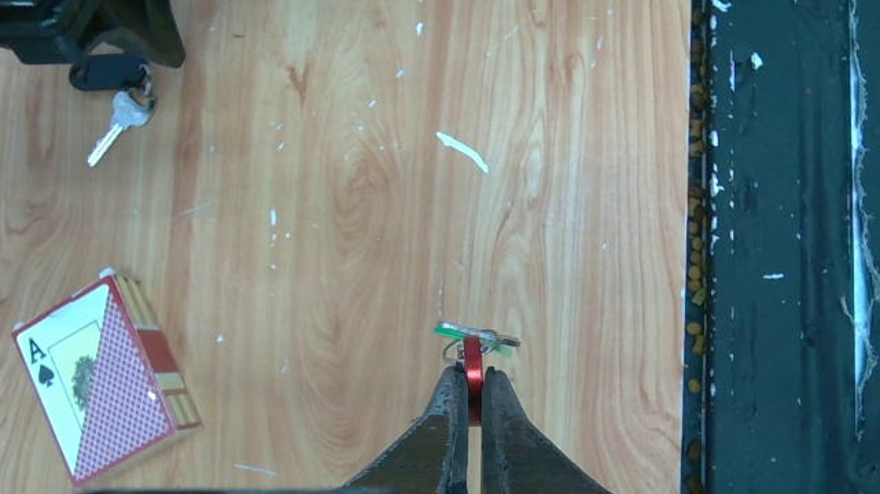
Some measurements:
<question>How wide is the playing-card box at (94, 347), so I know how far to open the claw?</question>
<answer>Somewhere near 0.069 m.</answer>
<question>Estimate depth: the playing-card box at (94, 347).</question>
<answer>Its depth is about 0.301 m.</answer>
